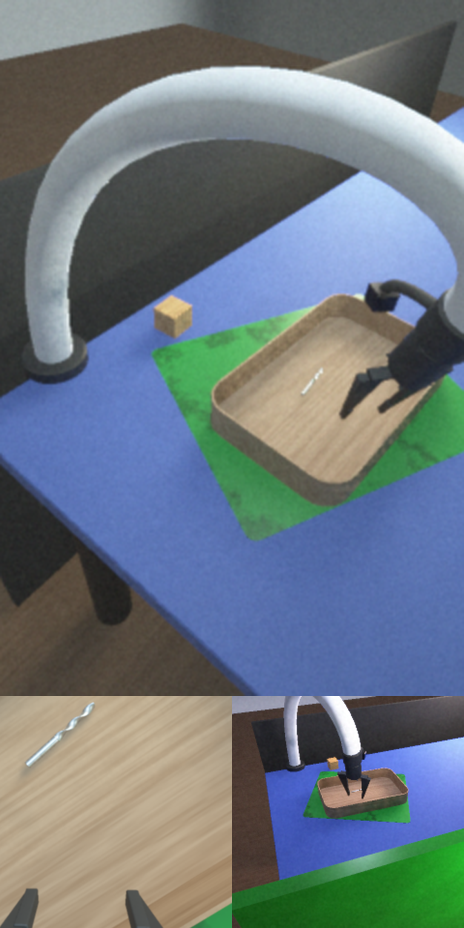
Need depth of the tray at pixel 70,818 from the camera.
0.173 m
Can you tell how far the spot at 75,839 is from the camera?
0.173 m
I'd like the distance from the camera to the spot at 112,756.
0.176 m
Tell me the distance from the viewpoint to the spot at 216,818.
0.181 m
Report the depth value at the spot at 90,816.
0.174 m
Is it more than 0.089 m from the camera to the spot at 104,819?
yes
